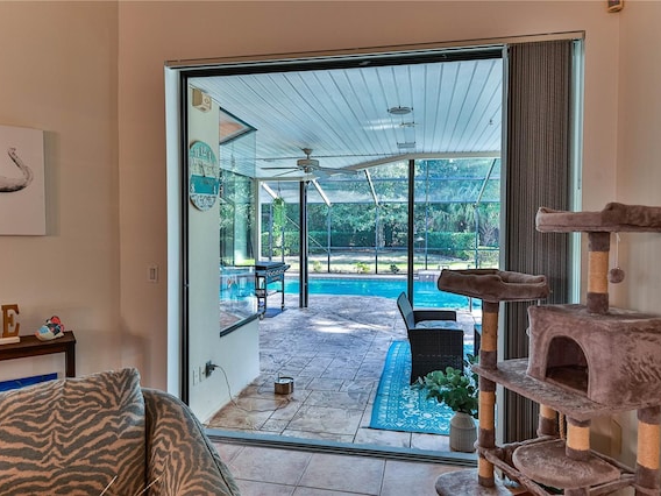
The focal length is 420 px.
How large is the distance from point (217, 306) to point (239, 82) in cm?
167

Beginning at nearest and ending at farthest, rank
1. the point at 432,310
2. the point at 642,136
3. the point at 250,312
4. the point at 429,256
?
the point at 642,136, the point at 250,312, the point at 432,310, the point at 429,256

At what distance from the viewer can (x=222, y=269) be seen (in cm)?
340

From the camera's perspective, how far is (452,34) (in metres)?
2.10

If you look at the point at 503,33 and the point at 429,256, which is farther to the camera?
the point at 429,256

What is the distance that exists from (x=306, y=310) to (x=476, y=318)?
2887 millimetres

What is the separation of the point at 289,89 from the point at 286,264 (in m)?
4.88

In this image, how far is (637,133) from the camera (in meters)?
1.74

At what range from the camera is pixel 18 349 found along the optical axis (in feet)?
7.12

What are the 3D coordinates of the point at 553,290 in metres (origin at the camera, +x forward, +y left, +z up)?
(1.99, -1.08, -0.21)

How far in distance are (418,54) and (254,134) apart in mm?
2754

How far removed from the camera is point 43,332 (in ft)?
7.44

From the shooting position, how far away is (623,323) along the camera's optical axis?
4.44 feet

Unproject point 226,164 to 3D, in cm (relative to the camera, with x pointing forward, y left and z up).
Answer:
(345, 85, 68)

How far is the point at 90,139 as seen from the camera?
252 cm

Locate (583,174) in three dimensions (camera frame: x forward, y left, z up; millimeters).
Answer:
(1953, -1200, 350)

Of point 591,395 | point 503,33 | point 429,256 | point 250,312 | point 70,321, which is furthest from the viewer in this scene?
point 429,256

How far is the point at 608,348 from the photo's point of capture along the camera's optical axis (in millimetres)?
1341

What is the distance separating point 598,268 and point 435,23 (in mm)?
1429

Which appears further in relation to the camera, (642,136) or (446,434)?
(446,434)

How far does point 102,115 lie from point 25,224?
76 cm

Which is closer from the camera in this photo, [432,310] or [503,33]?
[503,33]

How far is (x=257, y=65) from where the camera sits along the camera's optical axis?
2.39 m
